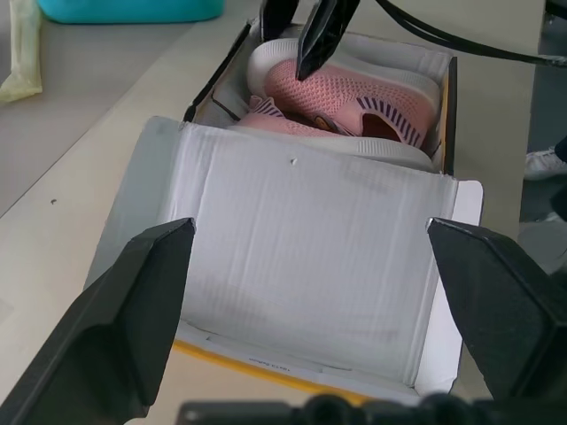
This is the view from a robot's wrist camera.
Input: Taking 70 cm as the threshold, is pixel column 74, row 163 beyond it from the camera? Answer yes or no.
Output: No
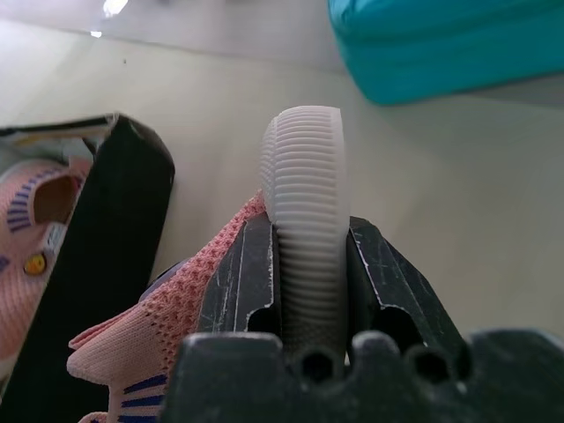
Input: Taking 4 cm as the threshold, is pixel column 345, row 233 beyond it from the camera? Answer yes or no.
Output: Yes
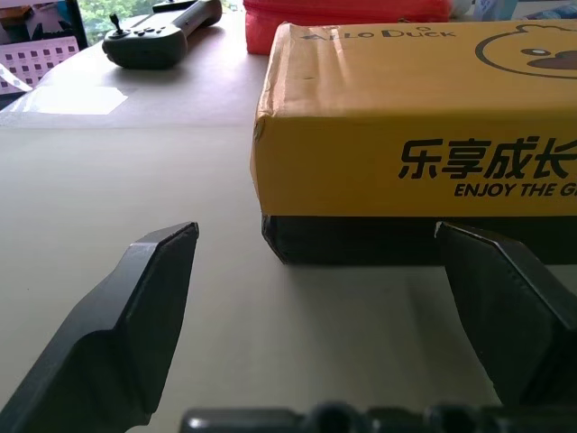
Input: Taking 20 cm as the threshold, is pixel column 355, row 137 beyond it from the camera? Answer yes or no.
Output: No
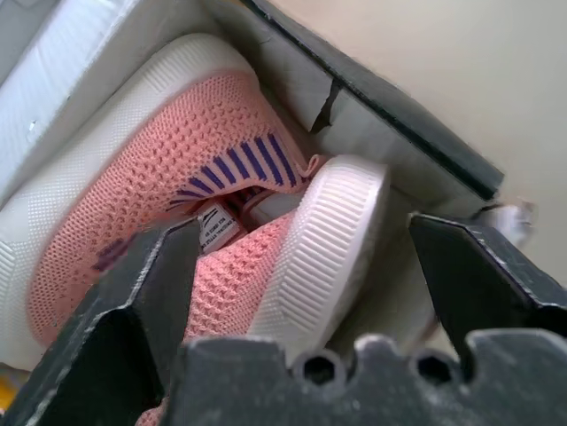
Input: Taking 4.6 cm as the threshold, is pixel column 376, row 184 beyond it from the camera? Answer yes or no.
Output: Yes
